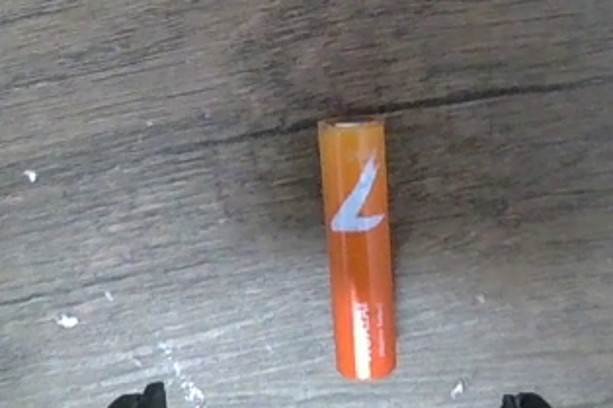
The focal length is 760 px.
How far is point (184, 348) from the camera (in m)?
0.137
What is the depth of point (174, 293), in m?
0.135
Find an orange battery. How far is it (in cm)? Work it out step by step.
Position in the image: (352, 147)
Opposite edges: (350, 122), (367, 379)
Apparent size = √((367 - 350)² + (379 - 122)²) = 258 px
Actual size ≈ 4.3 cm
Distance from the camera = focal length × actual size / apparent size = 760 × 4.3 / 258 = 12.7 cm
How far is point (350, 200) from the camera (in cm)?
11.9
